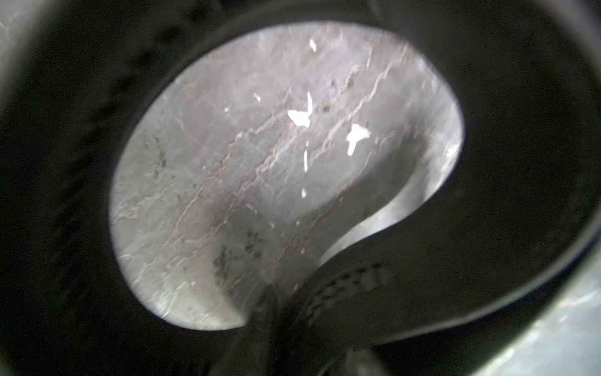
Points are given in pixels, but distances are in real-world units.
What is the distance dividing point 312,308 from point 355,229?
33 mm

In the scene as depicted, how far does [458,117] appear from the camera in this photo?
3.08 inches

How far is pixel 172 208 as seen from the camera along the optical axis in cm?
9.8

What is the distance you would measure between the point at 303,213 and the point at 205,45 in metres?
0.075

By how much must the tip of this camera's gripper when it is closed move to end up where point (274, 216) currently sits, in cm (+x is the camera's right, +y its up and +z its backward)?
(-1.1, 3.6, 0.3)

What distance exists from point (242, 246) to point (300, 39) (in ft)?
0.277

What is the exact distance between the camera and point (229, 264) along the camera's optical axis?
0.098m

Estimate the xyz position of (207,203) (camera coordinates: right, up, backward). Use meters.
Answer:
(-0.042, -0.009, -0.095)

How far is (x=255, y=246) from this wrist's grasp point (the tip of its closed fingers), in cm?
3.1

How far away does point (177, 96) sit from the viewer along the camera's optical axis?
0.296 feet

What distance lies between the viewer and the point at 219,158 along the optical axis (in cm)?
9.2

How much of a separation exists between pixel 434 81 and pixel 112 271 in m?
0.162

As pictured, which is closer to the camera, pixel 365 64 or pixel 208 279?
pixel 365 64

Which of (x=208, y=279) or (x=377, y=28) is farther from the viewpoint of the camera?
(x=208, y=279)

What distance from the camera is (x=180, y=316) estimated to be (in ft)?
0.348

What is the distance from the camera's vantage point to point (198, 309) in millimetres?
104

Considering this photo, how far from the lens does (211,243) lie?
9.8 centimetres

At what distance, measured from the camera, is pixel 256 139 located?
89 millimetres

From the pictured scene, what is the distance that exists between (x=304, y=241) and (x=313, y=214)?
12 mm

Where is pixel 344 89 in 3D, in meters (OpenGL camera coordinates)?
(0.017, 0.033, -0.082)

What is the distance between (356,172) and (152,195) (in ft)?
0.305

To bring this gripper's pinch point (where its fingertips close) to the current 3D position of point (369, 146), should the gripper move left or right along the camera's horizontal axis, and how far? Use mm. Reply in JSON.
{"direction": "right", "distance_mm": 27}

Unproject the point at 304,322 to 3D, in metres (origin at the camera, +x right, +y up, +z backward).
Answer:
(0.001, -0.047, -0.075)
